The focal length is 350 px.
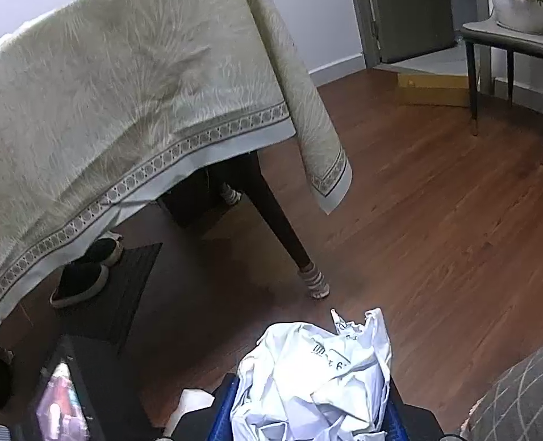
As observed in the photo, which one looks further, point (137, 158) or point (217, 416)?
point (137, 158)

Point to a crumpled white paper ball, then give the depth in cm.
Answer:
(316, 406), 8.6 cm

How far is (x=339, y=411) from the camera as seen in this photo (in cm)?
8.3

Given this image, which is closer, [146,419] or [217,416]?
[217,416]

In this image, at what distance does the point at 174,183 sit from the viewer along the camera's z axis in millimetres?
440

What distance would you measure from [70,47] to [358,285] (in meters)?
0.72

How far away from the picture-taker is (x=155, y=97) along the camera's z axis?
38.8 cm

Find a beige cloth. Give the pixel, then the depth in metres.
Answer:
(51,132), 0.330 metres

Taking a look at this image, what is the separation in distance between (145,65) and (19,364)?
117.5 cm

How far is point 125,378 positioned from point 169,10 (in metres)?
0.38

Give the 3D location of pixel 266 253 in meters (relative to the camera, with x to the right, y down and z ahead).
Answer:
(-0.013, 0.091, 0.953)

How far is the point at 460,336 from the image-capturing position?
0.60 metres

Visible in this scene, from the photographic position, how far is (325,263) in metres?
0.86

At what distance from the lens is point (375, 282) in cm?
76.9

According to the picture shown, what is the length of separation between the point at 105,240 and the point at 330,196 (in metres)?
0.98

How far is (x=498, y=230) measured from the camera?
2.543 feet

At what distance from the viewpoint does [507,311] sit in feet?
1.97

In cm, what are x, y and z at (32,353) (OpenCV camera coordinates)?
(-86.9, 41.4, 95.9)

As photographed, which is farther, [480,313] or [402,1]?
[402,1]
